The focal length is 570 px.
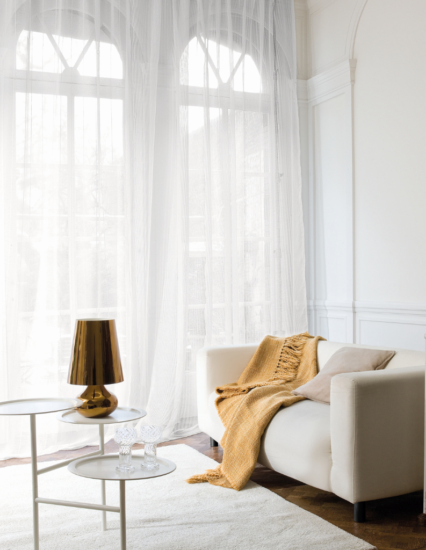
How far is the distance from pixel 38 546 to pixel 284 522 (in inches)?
37.6

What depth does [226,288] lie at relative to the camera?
404 centimetres

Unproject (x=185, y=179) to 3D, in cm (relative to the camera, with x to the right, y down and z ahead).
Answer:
(-19, -66, 392)

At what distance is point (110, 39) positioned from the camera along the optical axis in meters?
3.75

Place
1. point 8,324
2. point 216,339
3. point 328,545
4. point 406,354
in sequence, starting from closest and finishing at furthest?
point 328,545, point 406,354, point 8,324, point 216,339

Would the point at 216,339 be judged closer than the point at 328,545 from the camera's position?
No

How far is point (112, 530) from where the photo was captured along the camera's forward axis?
88.4 inches

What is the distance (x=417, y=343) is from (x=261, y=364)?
954mm

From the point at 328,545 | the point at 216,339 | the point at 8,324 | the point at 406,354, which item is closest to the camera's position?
the point at 328,545

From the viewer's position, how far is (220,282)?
405 cm

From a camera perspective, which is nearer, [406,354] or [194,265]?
[406,354]

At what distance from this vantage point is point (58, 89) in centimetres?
357

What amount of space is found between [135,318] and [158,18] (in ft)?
6.67

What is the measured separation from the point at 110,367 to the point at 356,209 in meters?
2.44

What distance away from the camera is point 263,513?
94.1 inches

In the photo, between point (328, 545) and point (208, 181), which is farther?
point (208, 181)

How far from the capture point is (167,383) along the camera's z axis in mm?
3818

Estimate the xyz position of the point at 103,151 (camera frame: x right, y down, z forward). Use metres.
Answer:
(-0.72, -0.81, 3.71)

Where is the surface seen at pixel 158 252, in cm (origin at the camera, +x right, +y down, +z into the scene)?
(-37, -16, 389)

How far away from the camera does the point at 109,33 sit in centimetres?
376

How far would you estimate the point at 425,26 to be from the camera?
3.34m

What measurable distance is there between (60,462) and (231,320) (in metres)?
2.04

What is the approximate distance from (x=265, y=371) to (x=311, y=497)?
85cm
